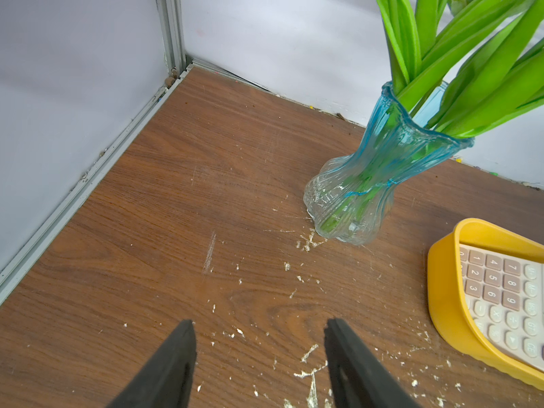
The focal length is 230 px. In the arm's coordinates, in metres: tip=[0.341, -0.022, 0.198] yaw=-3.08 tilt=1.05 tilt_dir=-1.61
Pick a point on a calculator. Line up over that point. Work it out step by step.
Calculator: pixel (522, 295)
Going straight down, the gripper lands at: (227, 347)
Gap right in the image ~ 0.345 m
Gap up in the image ~ 0.048 m
Image right, in the arm's axes = (cos(yaw), sin(yaw)) = (cos(-3.08), sin(-3.08)) = (-0.998, -0.062)
Image up, in the arm's axes = (-sin(yaw), cos(yaw)) = (0.062, -0.998)
Move = gap right * image right + gap up * image up = 0.345 * (-0.998, -0.062) + 0.048 * (0.062, -0.998) = (-0.341, -0.069) m
New position = tip + move = (0.341, -0.022) + (-0.341, -0.069) = (0.000, -0.091) m
Distance to move = sqrt((-0.341)**2 + (-0.069)**2) = 0.348 m
Lined up already (within 0.02 m)? 0.348 >= 0.02, so no
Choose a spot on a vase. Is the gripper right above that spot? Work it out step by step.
Vase: pixel (349, 193)
Going straight down, the gripper lands at: (227, 347)
Gap right in the image ~ 0.129 m
Gap up in the image ~ 0.144 m
Image right, in the arm's axes = (cos(yaw), sin(yaw)) = (cos(-3.08), sin(-3.08)) = (-0.998, -0.062)
Image up, in the arm's axes = (-sin(yaw), cos(yaw)) = (0.062, -0.998)
Move = gap right * image right + gap up * image up = 0.129 * (-0.998, -0.062) + 0.144 * (0.062, -0.998) = (-0.120, -0.152) m
New position = tip + move = (0.341, -0.022) + (-0.120, -0.152) = (0.221, -0.174) m
Distance to move = sqrt((-0.120)**2 + (-0.152)**2) = 0.194 m
Lined up (within 0.02 m)? 0.194 >= 0.02, so no
